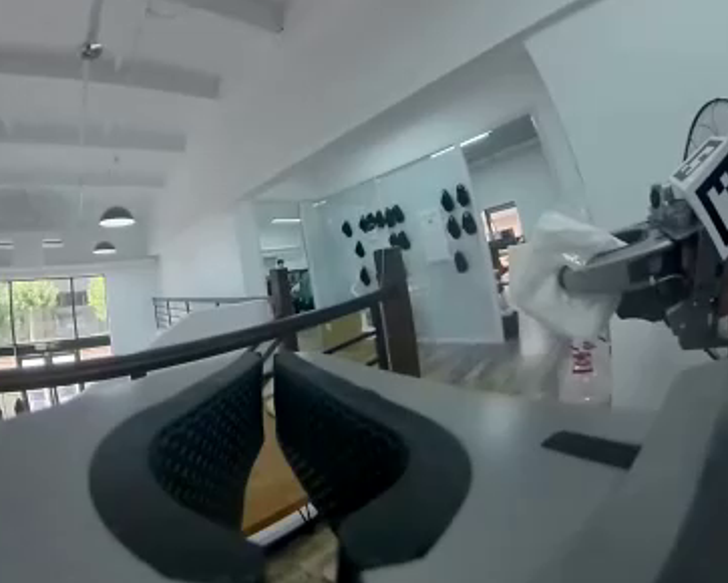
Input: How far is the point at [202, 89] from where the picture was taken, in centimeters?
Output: 272.9cm.
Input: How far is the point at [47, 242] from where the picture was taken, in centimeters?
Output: 395.9cm.
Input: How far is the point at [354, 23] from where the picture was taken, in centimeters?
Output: 166.5cm.
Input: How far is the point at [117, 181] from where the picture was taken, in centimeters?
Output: 400.1cm.
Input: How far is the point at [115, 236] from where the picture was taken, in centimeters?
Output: 514.0cm.
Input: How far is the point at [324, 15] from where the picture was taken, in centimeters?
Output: 178.1cm.
